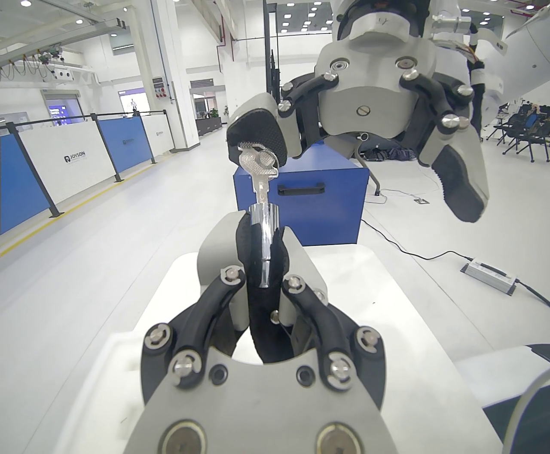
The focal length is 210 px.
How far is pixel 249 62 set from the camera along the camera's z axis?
6.097 meters

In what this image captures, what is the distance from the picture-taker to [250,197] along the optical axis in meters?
0.650

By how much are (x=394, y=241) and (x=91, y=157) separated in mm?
4335

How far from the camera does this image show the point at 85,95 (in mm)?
4694

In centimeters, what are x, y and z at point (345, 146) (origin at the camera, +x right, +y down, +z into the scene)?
(90.8, -92.8, 224.6)

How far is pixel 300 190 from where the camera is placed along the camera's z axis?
61.8 centimetres

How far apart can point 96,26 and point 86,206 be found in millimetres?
4219

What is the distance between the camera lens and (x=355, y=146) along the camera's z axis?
2.124m

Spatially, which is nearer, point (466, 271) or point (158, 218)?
point (466, 271)

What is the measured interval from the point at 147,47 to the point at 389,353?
6.328 metres

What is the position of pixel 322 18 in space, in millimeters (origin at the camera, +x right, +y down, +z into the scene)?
(1439, -5113, 4601)

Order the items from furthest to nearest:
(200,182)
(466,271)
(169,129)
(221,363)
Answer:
(169,129), (200,182), (466,271), (221,363)

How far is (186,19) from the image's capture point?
531.4 centimetres

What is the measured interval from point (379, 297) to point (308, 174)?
0.375 m

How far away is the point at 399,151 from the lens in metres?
3.666

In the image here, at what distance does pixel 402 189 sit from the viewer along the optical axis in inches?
99.73

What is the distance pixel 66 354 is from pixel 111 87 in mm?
6574

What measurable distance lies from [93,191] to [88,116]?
4.163ft

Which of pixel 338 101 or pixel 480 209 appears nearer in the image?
pixel 480 209

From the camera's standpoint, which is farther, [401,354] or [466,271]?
[466,271]

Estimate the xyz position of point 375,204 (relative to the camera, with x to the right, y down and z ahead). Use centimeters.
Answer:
(124.2, -29.0, 224.1)

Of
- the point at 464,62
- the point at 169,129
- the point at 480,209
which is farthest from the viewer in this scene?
the point at 169,129

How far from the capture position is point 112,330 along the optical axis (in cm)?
109.7
